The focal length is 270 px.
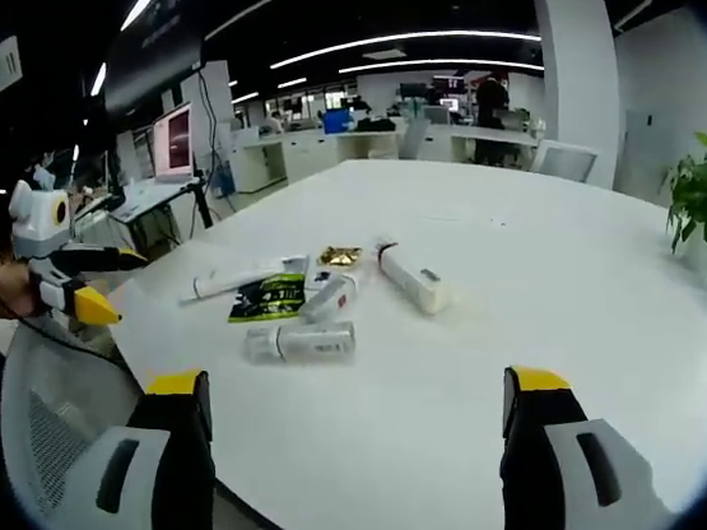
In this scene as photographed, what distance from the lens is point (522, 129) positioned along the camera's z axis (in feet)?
9.701

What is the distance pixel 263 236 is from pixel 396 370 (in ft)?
1.457

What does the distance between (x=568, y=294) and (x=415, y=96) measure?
581.9 cm

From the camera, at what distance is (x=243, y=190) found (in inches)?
144.97

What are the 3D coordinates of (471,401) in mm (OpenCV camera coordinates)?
(112, 132, 216)

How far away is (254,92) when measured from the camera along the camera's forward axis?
4.672 metres

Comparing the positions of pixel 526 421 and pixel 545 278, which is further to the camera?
pixel 545 278

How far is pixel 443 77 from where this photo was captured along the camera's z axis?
13.108 ft

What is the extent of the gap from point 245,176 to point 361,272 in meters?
3.711

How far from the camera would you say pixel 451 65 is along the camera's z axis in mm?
4476

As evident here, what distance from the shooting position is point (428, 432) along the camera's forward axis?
0.200 meters

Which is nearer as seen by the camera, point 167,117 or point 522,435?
point 522,435

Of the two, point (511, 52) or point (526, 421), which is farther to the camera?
point (511, 52)

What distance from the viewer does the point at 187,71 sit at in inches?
17.39

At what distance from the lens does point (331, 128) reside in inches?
105.68

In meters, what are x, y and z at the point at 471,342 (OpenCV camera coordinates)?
(0.135, 0.089, 0.279)

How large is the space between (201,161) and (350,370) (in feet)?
14.656

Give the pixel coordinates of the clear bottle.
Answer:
(298, 343)
